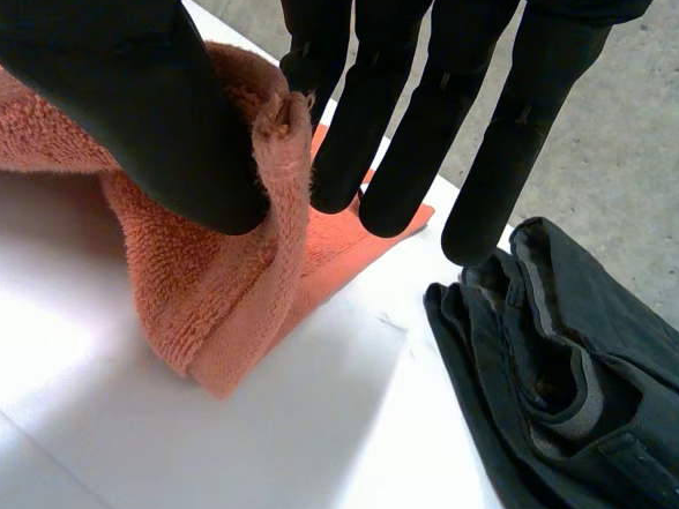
estimated depth of point (x=583, y=339):
22 cm.
lens-to-point (x=601, y=240) distance:
56 cm.
point (x=528, y=388) depth value:
22 cm.
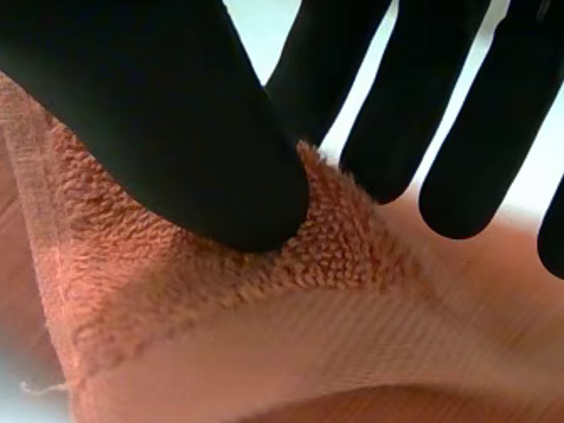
estimated depth of point (x=268, y=36):
69 cm.
lens-to-point (x=526, y=98) distance:
13 cm.
point (x=398, y=93) depth value:
13 cm.
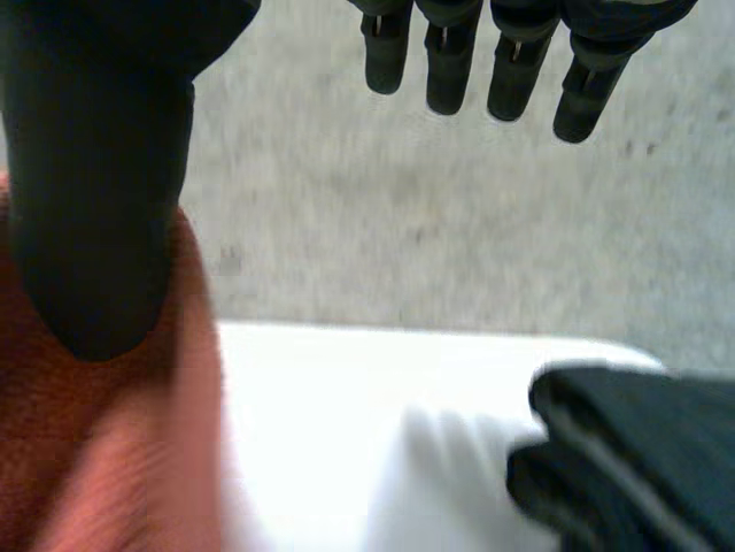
estimated depth of point (x=540, y=303):
50 cm.
lens-to-point (x=612, y=326) distance:
50 cm.
point (x=466, y=152) depth value:
46 cm.
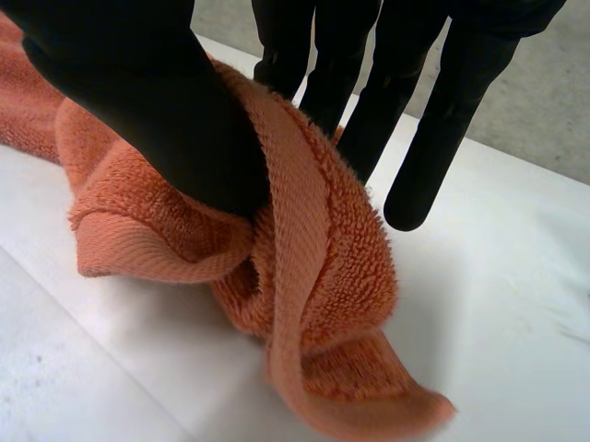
estimated depth of point (x=492, y=122):
51 cm.
lens-to-point (x=547, y=128) distance:
47 cm.
point (x=548, y=121) depth value:
47 cm.
